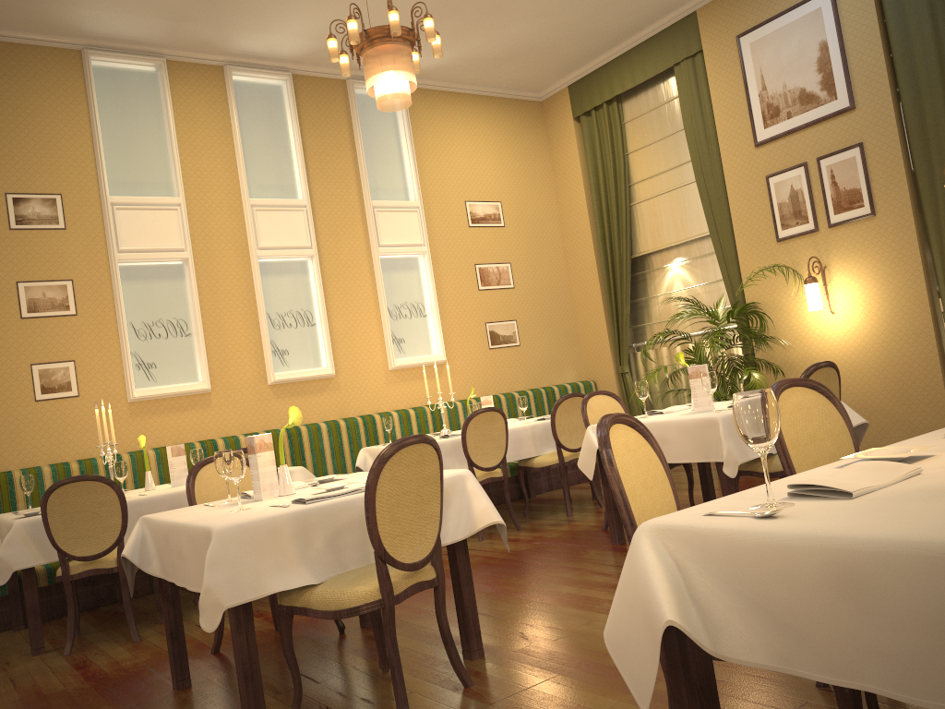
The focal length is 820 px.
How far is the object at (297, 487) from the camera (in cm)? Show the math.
Opposite edges: (240, 495), (308, 487)
Real size ≈ 31.3 cm
Size in the image = sqrt((308 - 240)^2 + (495 - 487)^2) = 68 px
Depth = focal length * real size / size in the image = 820 * 31.3 / 68 = 377.4 cm
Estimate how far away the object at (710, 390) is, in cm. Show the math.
Opposite edges: (712, 370), (713, 412)
Real size ≈ 23.4 cm
Size in the image = sqrt((713 - 712)^2 + (412 - 370)^2) = 42 px
Depth = focal length * real size / size in the image = 820 * 23.4 / 42 = 456.9 cm
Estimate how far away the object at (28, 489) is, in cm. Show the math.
Opposite edges: (27, 473), (27, 509)
Real size ≈ 23.4 cm
Size in the image = 509 - 473 = 36 px
Depth = focal length * real size / size in the image = 820 * 23.4 / 36 = 533.0 cm
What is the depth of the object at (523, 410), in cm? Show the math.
Opposite edges: (522, 395), (522, 421)
Real size ≈ 21.4 cm
Size in the image = 421 - 395 = 26 px
Depth = focal length * real size / size in the image = 820 * 21.4 / 26 = 674.9 cm
